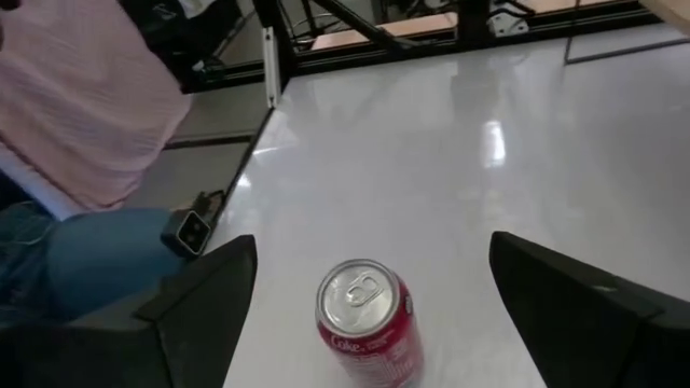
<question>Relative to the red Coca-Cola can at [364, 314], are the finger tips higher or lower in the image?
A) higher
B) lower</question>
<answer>A)</answer>
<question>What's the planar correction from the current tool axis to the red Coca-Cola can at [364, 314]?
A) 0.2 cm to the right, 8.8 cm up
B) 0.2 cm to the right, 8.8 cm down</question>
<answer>B)</answer>
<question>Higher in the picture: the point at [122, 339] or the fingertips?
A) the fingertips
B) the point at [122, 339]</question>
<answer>A)</answer>
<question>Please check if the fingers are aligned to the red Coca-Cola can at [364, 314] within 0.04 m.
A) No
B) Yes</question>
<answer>A)</answer>
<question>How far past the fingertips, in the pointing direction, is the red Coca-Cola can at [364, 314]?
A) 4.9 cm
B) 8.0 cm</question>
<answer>B)</answer>
